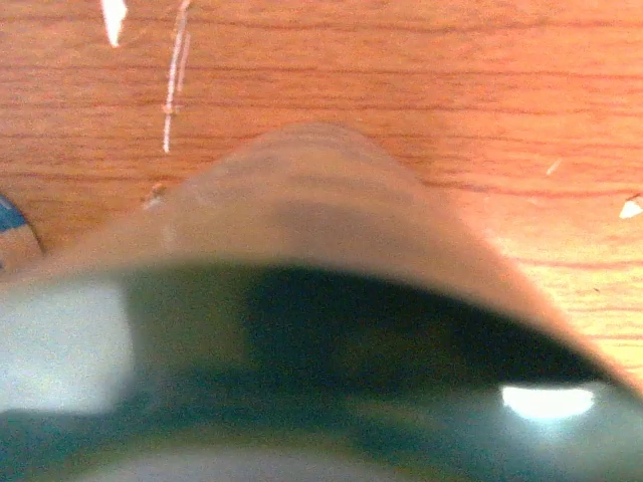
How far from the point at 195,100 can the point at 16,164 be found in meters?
0.04

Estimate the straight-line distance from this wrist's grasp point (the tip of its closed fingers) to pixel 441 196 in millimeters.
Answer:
53

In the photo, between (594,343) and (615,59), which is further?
(594,343)

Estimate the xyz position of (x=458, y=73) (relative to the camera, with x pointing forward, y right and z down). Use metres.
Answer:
(0.071, 0.026, -0.031)

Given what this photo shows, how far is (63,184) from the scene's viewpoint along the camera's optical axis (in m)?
0.08

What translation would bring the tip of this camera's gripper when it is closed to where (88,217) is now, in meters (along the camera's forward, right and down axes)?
(-0.015, -0.048, -0.040)

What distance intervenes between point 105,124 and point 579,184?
0.09 meters

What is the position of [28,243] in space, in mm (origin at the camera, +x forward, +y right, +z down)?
(82, -61, 0)

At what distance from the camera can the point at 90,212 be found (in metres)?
0.08

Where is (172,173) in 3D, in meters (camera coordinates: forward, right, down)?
(0.077, -0.029, -0.014)

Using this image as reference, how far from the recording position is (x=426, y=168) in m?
0.08

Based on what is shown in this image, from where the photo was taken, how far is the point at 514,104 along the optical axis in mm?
73

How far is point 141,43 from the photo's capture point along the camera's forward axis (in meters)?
0.07

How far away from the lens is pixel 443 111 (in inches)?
2.90

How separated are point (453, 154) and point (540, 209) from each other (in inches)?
0.89

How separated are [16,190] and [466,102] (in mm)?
90

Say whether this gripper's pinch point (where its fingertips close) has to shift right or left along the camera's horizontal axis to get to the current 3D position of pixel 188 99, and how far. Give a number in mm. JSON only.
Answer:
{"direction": "left", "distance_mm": 25}

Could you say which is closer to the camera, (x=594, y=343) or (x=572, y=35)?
(x=572, y=35)

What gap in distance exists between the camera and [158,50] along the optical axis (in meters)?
0.07

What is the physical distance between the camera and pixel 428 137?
0.07m

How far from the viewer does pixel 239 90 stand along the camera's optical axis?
0.07 metres

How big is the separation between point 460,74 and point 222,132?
0.04 metres

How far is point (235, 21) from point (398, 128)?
0.113ft
